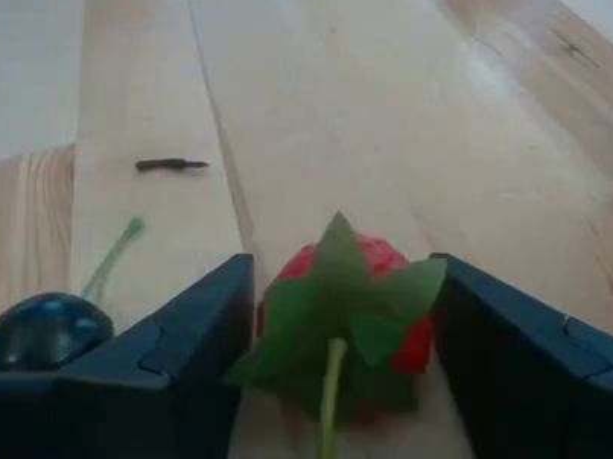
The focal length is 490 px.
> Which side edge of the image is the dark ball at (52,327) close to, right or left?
left
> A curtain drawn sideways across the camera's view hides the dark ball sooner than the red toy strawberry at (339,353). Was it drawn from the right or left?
left
